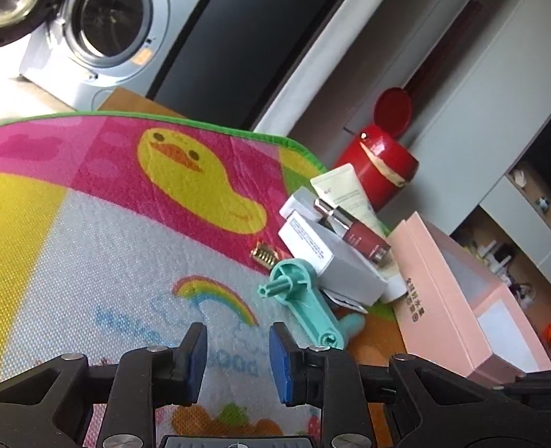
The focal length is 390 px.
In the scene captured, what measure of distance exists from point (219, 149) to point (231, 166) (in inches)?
0.95

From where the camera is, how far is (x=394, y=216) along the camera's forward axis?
71.08 inches

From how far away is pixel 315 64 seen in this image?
115.1 centimetres

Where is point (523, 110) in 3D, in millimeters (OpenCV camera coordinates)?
(1160, -526, 1478)

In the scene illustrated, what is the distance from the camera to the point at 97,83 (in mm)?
1234

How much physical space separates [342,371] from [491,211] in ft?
6.44

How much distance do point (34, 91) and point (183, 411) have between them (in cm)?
156.5

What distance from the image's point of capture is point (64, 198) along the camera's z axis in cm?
19.6

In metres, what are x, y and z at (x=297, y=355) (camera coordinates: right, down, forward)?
(0.007, 0.038, 0.109)

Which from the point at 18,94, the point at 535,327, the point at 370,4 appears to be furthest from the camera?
the point at 535,327

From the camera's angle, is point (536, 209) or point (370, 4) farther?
point (536, 209)

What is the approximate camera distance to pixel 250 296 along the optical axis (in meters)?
0.24

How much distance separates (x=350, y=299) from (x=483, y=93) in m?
1.64

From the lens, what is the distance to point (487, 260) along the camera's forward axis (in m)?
2.11

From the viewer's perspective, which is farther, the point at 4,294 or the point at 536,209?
the point at 536,209

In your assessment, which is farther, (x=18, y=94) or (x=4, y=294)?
(x=18, y=94)

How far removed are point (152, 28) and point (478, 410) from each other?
1.35 meters

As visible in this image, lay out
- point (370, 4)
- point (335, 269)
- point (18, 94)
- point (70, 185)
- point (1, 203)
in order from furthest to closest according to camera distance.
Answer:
point (18, 94) → point (370, 4) → point (335, 269) → point (70, 185) → point (1, 203)

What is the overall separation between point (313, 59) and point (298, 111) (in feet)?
0.58

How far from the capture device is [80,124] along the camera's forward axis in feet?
0.90

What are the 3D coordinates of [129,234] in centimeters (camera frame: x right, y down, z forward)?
(-8.2, 0.6, 20.7)

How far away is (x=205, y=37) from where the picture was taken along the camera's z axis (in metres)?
1.15

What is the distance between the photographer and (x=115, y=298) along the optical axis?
0.17 meters
